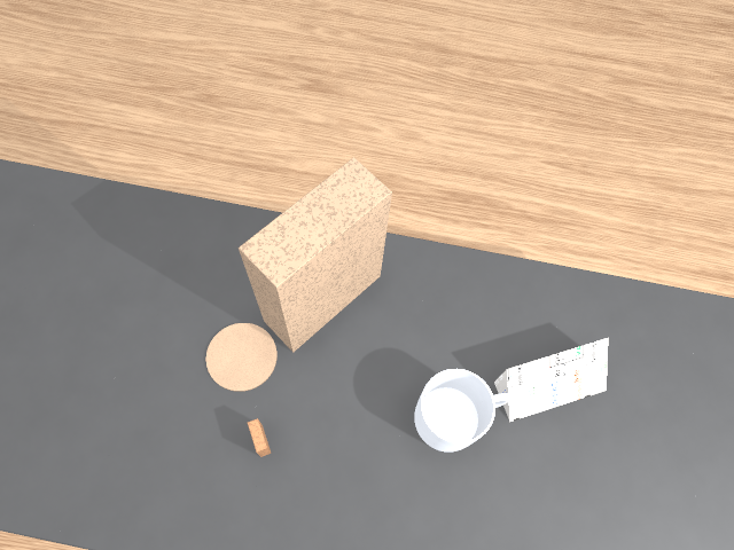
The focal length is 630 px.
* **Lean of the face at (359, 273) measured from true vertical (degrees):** 0°
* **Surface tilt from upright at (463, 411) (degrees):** 90°
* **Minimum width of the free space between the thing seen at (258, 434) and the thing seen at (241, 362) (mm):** 54 mm
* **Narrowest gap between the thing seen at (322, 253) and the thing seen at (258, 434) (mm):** 113 mm
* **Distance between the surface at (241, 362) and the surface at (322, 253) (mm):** 280 mm
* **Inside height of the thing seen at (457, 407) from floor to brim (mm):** 91 mm
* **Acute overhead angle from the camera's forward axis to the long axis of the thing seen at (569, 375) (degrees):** 67°
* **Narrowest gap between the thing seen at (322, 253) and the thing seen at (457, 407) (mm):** 175 mm
